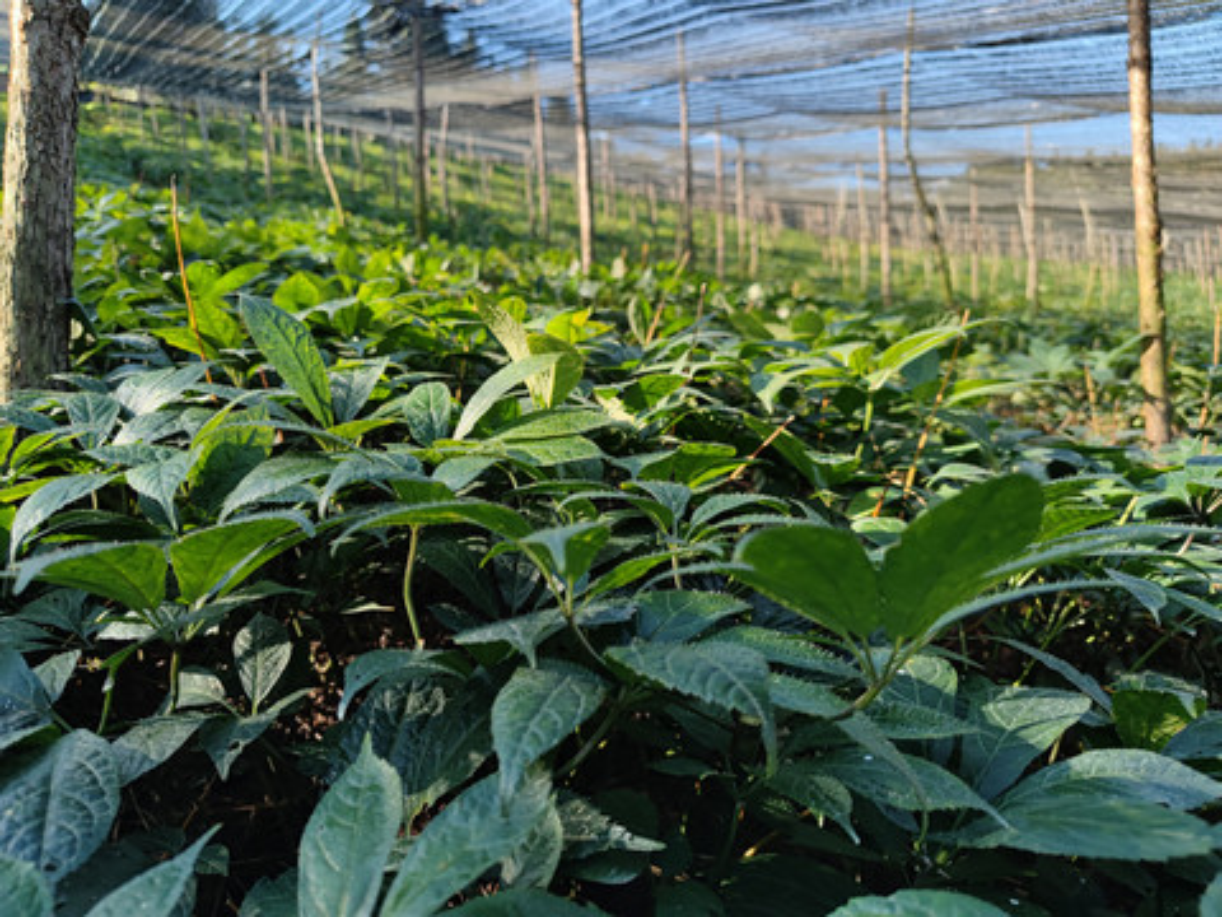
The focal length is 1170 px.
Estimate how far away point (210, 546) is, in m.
0.672
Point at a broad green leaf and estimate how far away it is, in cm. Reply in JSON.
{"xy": [1093, 829], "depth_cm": 58.7}
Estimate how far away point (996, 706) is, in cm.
76.6
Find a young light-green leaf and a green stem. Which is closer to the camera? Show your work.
Young light-green leaf: at (955, 551), depth: about 53.9 cm
Green stem: at (408, 587), depth: about 74.5 cm
Comparison: 53.9 < 74.5
Answer: young light-green leaf
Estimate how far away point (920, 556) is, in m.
0.542
